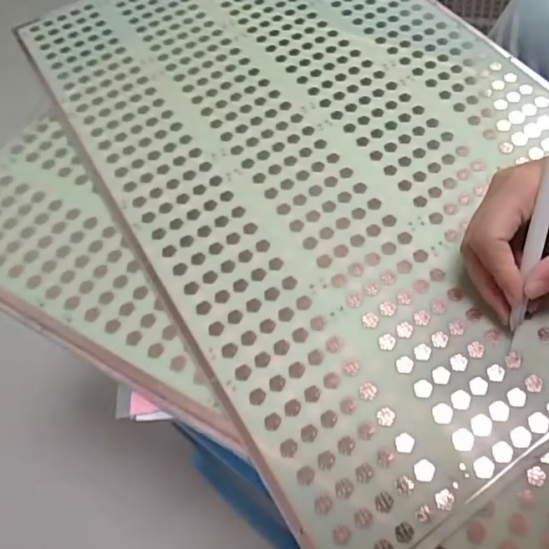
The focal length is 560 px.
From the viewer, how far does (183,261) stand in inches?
15.40

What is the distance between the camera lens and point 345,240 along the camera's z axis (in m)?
0.37

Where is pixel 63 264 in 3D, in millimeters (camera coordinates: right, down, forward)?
(-138, -8, 413)

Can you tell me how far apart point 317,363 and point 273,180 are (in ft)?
0.47

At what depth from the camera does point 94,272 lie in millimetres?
404

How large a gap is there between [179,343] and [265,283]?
2.51 inches

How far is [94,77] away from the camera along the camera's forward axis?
1.668 ft

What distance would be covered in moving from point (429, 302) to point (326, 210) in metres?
0.10

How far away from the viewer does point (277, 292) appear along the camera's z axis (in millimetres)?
366

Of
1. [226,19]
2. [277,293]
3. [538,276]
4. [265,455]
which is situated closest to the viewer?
[538,276]

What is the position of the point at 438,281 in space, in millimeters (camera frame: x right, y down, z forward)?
(106, 4, 345)

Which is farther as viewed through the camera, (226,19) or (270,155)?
(226,19)

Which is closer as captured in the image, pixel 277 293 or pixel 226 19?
pixel 277 293

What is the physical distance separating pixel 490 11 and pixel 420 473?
2.113 feet

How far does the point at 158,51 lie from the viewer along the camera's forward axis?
512mm

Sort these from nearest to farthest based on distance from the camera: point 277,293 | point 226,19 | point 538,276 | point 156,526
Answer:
point 538,276 < point 277,293 < point 226,19 < point 156,526

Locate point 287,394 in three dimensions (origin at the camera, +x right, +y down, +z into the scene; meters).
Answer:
(0.010, 0.070, 0.333)

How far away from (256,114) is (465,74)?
17.1 centimetres

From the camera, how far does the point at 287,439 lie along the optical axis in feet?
1.05

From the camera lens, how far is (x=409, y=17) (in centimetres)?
47.2

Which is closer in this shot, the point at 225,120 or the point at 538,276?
the point at 538,276

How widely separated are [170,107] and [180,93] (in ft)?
0.06

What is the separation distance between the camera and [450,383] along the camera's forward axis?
31.2 centimetres
